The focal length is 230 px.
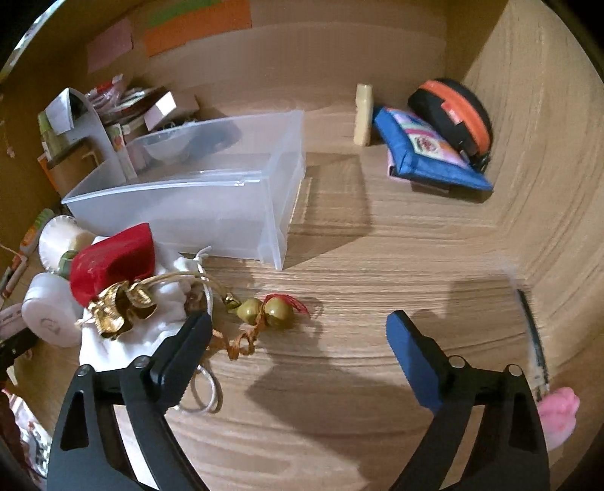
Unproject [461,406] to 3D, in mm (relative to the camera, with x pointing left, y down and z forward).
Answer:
(-48, 45, 44)

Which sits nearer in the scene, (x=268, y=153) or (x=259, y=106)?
(x=268, y=153)

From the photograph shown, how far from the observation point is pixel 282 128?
243 mm

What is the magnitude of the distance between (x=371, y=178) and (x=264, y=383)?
24.6 cm

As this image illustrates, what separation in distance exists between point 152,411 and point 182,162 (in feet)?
1.062

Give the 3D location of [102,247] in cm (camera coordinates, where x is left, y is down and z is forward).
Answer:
(13.4, -0.3, 11.9)

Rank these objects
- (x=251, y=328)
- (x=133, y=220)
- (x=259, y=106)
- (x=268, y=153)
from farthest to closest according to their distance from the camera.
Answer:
(x=259, y=106), (x=268, y=153), (x=133, y=220), (x=251, y=328)

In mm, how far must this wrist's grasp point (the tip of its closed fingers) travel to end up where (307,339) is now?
20

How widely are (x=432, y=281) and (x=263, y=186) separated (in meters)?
0.142

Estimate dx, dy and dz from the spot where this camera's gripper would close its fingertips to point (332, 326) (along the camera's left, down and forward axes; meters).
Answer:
(-0.020, 0.011, 0.013)

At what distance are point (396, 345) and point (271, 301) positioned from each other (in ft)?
0.256

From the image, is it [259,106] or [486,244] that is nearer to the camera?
[486,244]

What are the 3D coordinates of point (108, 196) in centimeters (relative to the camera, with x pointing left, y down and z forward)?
(16.1, -4.7, 14.7)

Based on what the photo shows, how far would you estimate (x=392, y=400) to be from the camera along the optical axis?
0.345ft

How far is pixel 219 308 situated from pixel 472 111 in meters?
0.313

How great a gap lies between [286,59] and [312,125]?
129mm

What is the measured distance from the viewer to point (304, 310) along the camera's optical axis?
0.151 metres

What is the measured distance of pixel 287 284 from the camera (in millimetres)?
167

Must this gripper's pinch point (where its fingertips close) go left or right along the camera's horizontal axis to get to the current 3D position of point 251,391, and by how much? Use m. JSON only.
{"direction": "left", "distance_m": 0.028}

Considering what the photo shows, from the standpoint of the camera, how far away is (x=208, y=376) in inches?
4.71

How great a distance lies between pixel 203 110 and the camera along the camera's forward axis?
1.115ft

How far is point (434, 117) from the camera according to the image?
211 millimetres

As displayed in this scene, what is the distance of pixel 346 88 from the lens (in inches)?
12.00

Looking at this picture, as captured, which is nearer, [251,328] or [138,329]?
[138,329]

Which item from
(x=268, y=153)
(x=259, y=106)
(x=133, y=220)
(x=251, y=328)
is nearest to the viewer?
(x=251, y=328)

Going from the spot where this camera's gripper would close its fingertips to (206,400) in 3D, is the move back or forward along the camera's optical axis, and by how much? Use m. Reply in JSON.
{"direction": "back", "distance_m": 0.020}

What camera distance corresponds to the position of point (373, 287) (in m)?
0.161
